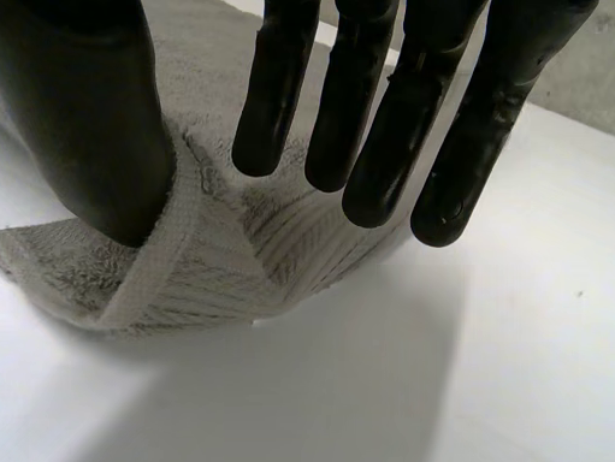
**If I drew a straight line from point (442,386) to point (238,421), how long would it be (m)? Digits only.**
0.114

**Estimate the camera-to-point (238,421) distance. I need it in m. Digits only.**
0.226

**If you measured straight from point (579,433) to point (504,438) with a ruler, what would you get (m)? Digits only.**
0.049

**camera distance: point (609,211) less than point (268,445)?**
no

